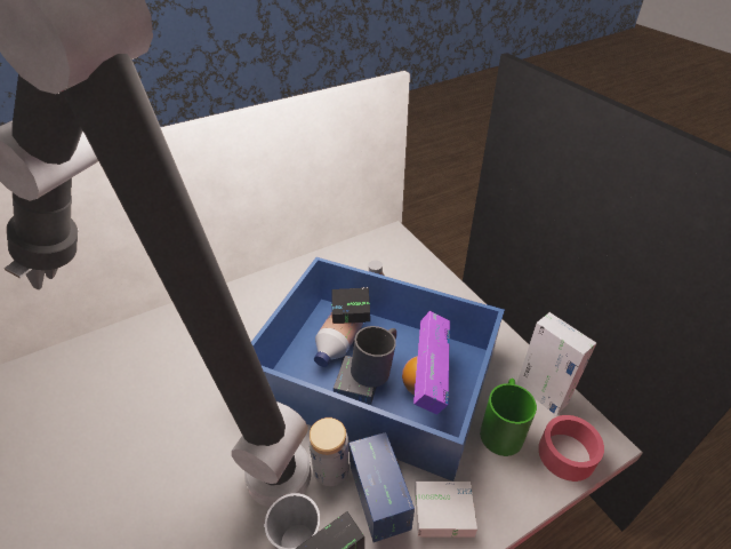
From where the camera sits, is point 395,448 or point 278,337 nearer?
point 395,448

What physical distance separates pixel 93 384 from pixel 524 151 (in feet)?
3.63

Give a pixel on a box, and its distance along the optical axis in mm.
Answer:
[380, 487], 747 mm

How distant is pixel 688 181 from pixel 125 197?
37.42 inches

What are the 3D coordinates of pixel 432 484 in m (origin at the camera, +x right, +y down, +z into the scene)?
(0.106, 0.332, 0.800)

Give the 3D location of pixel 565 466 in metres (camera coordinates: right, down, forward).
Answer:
(0.322, 0.307, 0.810)

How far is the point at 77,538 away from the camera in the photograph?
772mm

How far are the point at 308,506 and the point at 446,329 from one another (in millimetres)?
389

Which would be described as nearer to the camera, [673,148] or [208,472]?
[208,472]

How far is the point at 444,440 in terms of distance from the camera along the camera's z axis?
2.510 ft

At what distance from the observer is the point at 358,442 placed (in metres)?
0.80

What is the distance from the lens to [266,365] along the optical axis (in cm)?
96.8

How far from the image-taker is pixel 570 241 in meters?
1.24

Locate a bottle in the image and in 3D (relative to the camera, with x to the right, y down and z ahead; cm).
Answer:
[334,340], at (-6.1, 12.7, 97.3)

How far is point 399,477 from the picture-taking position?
75.9 cm

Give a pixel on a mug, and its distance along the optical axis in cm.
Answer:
(512,408), 88.9 cm

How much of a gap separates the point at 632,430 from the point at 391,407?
0.73 m

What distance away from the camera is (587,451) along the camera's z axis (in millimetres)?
870

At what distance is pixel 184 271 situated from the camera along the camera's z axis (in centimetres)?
52.3

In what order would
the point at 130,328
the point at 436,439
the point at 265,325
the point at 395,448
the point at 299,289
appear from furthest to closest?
the point at 130,328, the point at 299,289, the point at 265,325, the point at 395,448, the point at 436,439
